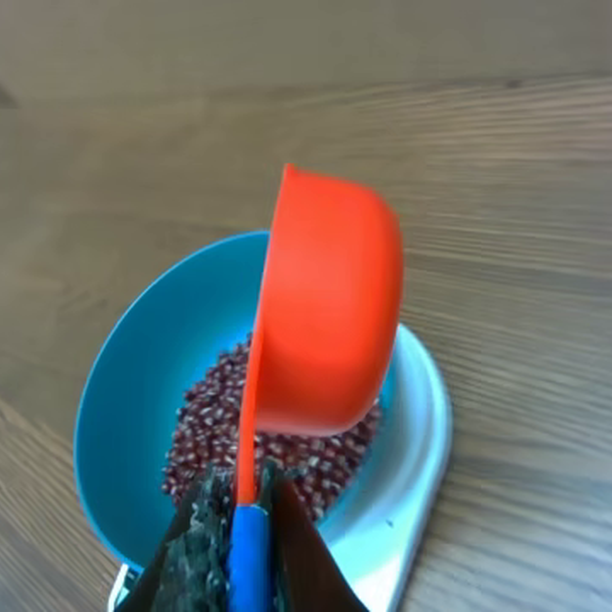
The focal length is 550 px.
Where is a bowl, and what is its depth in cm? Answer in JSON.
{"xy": [189, 317], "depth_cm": 32.0}
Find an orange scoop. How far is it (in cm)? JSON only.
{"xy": [334, 269], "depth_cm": 10.7}
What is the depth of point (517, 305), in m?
0.312
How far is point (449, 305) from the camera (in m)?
0.332
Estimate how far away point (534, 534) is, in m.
0.252
